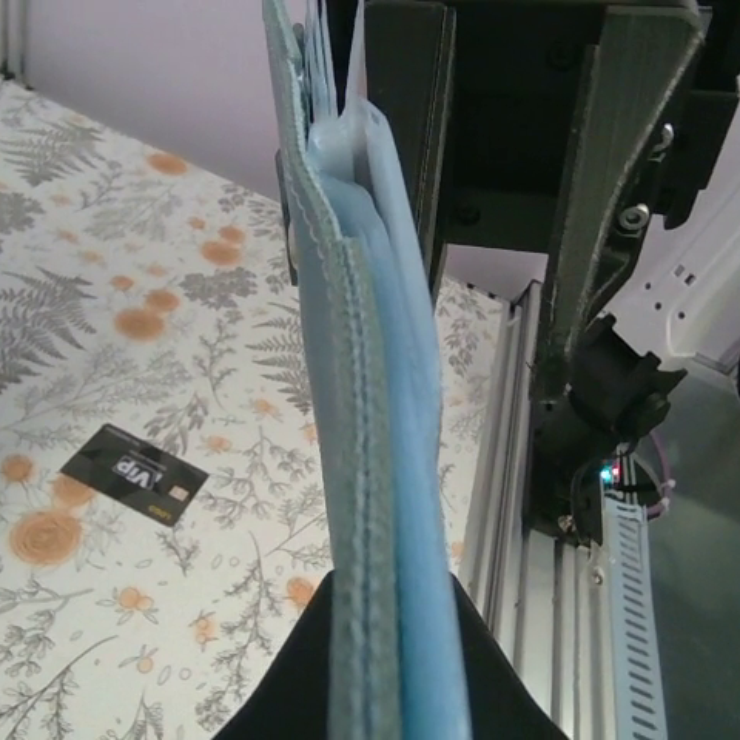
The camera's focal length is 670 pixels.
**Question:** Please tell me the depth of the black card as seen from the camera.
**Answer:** It's 0.464 metres away.

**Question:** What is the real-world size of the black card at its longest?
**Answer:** Roughly 0.083 metres.

